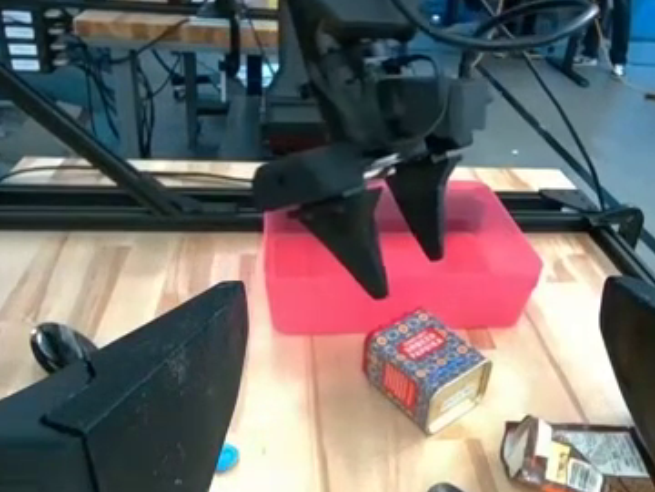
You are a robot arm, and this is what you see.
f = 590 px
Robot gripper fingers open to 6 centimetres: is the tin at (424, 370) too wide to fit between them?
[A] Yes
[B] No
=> A
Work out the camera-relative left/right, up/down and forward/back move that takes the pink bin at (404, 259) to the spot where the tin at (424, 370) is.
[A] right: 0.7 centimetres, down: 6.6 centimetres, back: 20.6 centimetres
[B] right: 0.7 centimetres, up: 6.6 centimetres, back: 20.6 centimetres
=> A
